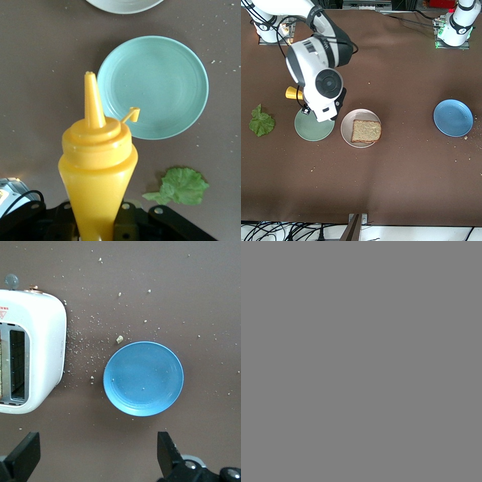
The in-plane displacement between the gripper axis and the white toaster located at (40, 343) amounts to 0.110 m left and 0.076 m up.
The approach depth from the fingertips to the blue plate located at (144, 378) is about 0.347 m.
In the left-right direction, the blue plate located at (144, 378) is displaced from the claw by 0.092 m right.
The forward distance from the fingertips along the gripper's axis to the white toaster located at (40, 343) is 0.180 m.
